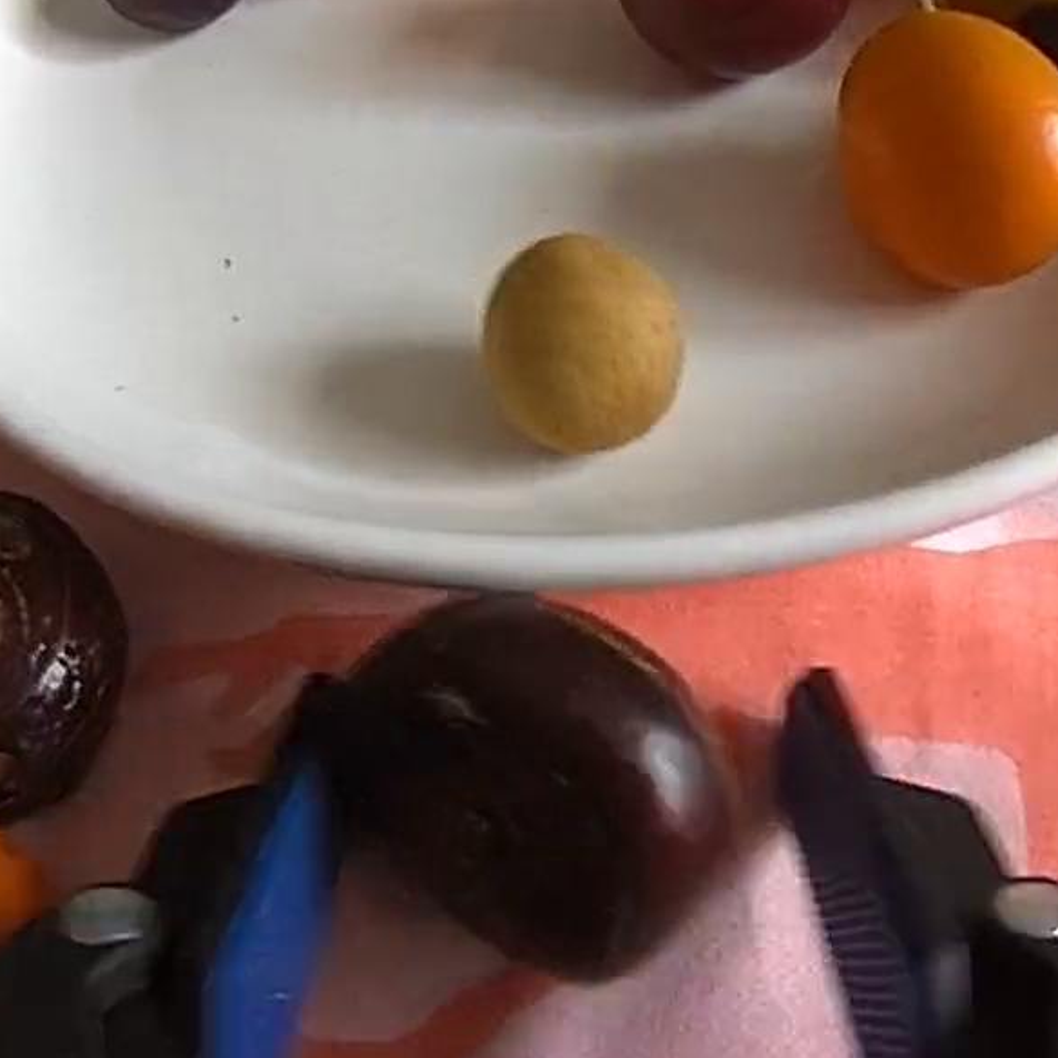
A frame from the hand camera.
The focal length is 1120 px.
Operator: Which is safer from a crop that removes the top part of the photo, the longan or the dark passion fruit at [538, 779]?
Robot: the dark passion fruit
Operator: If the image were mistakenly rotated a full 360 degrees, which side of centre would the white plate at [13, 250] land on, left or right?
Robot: left
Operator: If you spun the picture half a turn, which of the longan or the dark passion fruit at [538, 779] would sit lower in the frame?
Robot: the longan
